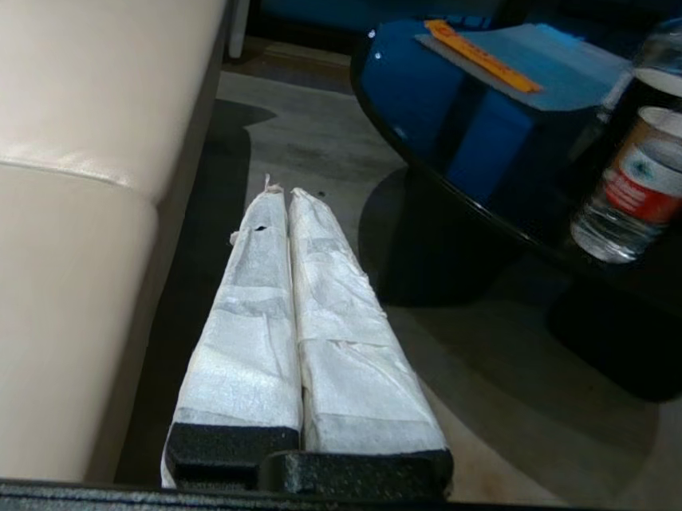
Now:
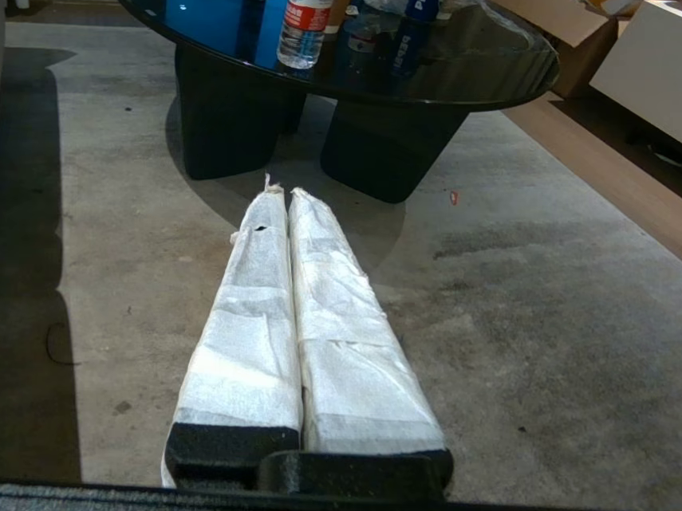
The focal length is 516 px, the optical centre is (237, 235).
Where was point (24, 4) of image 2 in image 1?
[236, 54]
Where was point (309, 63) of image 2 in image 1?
[620, 254]
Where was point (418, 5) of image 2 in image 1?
out of view
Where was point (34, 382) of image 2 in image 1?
out of view
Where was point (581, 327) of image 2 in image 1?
out of view
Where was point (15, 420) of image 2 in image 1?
out of view
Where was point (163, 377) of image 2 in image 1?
out of view
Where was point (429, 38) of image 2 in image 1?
out of view
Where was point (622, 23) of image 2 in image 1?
out of view
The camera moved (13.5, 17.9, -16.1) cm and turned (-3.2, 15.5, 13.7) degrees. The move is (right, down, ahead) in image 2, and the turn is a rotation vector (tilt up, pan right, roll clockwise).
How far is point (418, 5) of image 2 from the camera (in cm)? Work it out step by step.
Match in image 1: out of view, so can't triangulate
Estimated depth ≈ 107.1 cm
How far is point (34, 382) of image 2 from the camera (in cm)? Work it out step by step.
Match in image 1: out of view, so can't triangulate
Estimated depth ≈ 82.7 cm
